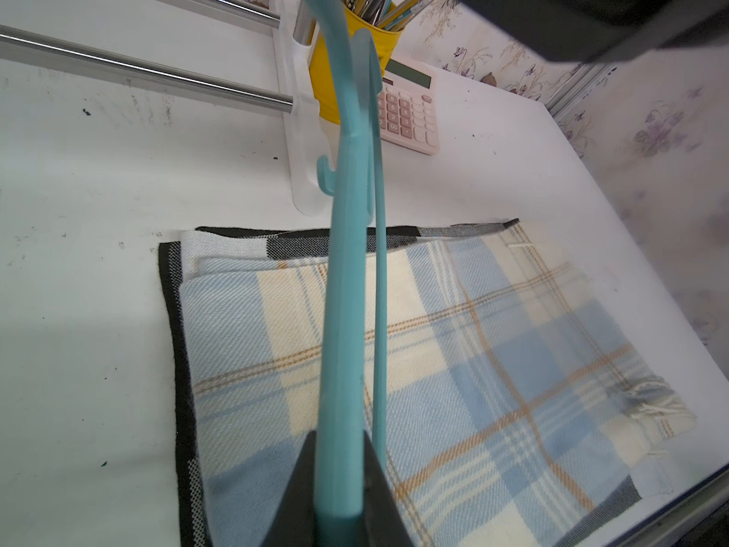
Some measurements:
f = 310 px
Between pixel (701, 463) and pixel (463, 95), which is nearer the lens?
Answer:
Pixel (701, 463)
Between pixel (613, 302) and pixel (283, 33), which is nearer the lens?
Answer:
Pixel (283, 33)
Between pixel (298, 506) and pixel (585, 439), which is nearer the lens?
Answer:
Pixel (298, 506)
What is the depth value of pixel (233, 97)? Report lengths in inches. Say it as you would aloud.
Answer:
Twelve inches
what's the real distance pixel (283, 33) to pixel (463, 95)
Report lengths in inches. Say it as you would aloud.
Answer:
Fifteen inches
Distance from pixel (233, 97) to pixel (585, 439)? Report lengths in inches. Say it as you would aloud.
Answer:
Nineteen inches
Could you work out the distance between pixel (298, 506) and pixel (701, 463)? Report lengths in inches. Say it as you would aloud.
Answer:
Twenty-four inches
